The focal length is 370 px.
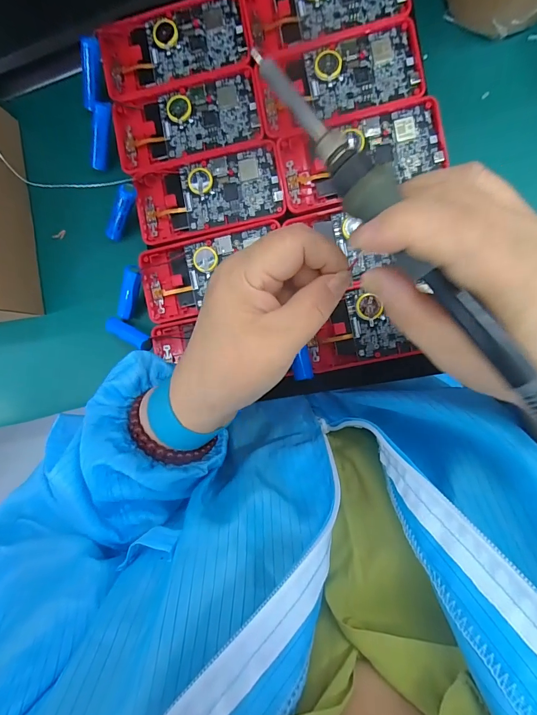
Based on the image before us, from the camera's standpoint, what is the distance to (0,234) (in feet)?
1.002

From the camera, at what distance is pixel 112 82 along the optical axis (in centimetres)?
31.0

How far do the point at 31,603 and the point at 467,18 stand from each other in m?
0.500

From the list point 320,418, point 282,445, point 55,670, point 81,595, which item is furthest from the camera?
point 320,418

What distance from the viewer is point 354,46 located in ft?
0.925

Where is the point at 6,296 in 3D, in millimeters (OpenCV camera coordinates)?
(-219, -51, 306)

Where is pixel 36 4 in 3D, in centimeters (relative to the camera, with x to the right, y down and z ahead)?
(-28.2, -42.9, 44.5)

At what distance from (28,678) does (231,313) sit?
200 millimetres

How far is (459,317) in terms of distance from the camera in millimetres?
149

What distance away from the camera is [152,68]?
0.309m

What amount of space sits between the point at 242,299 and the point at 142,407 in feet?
0.317

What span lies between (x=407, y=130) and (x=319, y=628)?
0.332 meters

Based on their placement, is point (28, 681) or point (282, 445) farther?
point (282, 445)

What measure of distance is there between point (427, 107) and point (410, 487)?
275 mm

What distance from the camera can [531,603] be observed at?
138 millimetres

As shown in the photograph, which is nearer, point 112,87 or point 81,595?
point 81,595

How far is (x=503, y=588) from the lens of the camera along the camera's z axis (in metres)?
0.145

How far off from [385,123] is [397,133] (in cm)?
1.2

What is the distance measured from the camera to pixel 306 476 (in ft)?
0.779

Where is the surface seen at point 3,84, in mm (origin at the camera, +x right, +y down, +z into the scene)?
(-256, -264, 354)

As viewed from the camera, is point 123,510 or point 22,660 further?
point 123,510

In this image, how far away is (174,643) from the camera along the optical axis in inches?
6.43

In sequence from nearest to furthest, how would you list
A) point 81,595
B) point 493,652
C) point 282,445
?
point 493,652 → point 81,595 → point 282,445
